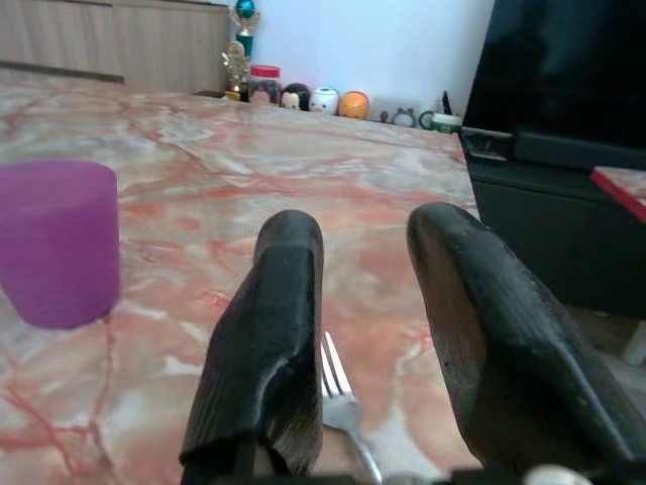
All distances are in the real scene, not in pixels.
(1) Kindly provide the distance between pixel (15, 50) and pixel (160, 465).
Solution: 124.8cm
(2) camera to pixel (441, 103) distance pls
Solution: 138.4cm
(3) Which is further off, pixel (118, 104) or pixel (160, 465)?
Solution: pixel (118, 104)
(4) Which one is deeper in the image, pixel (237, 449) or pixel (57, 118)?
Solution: pixel (57, 118)
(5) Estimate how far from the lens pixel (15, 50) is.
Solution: 102.7cm
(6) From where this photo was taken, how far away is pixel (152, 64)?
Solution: 107.2cm
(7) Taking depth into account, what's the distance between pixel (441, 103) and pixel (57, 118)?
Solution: 115.5cm
